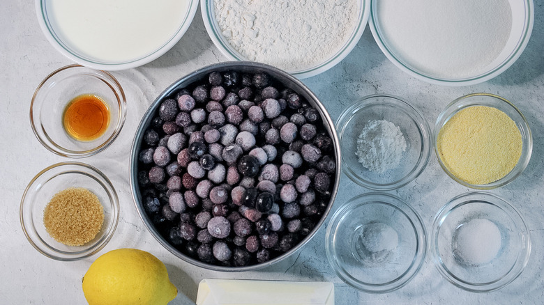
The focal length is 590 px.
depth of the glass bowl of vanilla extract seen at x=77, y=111 Depth: 53 centimetres.
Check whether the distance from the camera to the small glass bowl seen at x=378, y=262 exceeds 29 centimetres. yes
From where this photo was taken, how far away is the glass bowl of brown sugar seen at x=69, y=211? Around 51 centimetres.
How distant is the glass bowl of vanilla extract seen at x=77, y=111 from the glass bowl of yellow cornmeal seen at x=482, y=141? Close to 35 centimetres.
